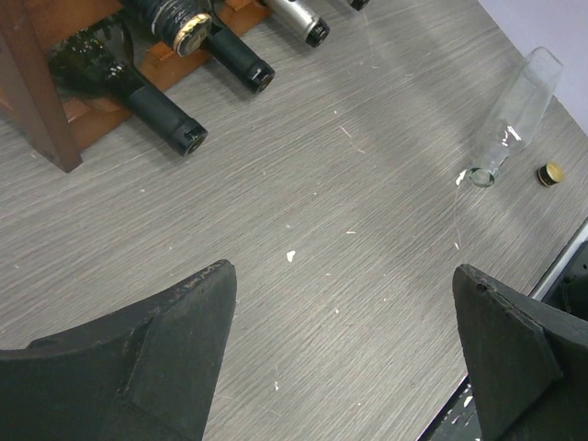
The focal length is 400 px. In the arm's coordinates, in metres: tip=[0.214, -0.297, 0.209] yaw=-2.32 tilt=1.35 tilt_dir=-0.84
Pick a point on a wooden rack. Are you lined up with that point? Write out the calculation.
Wooden rack: pixel (18, 28)
Spot straight below the gripper: (248, 345)
Offset right in the picture ~ -0.148 m
Offset up in the picture ~ 0.114 m
Picture right, in the arm's axes = (cos(yaw), sin(yaw)) = (cos(-2.32), sin(-2.32)) = (-0.681, -0.732)
Picture up, in the arm's axes = (-sin(yaw), cos(yaw)) = (0.732, -0.681)
Move = offset right * picture right + offset up * picture up = -0.148 * (-0.681, -0.732) + 0.114 * (0.732, -0.681) = (0.184, 0.031) m
New position = tip + move = (0.214, -0.297) + (0.184, 0.031) = (0.398, -0.266) m
Distance to move = sqrt(0.184**2 + 0.031**2) = 0.187 m
Lined up (within 0.02 m)? 0.187 >= 0.02, so no
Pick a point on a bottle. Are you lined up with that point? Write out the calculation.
Bottle: pixel (91, 59)
Spot straight below the gripper: (248, 345)
Offset right in the picture ~ -0.145 m
Offset up in the picture ~ 0.178 m
Picture right, in the arm's axes = (cos(yaw), sin(yaw)) = (cos(-2.32), sin(-2.32)) = (-0.681, -0.732)
Picture up, in the arm's axes = (-sin(yaw), cos(yaw)) = (0.732, -0.681)
Move = offset right * picture right + offset up * picture up = -0.145 * (-0.681, -0.732) + 0.178 * (0.732, -0.681) = (0.229, -0.015) m
New position = tip + move = (0.214, -0.297) + (0.229, -0.015) = (0.443, -0.312) m
Distance to move = sqrt(0.229**2 + (-0.015)**2) = 0.229 m
Lined up (within 0.02 m)? 0.229 >= 0.02, so no
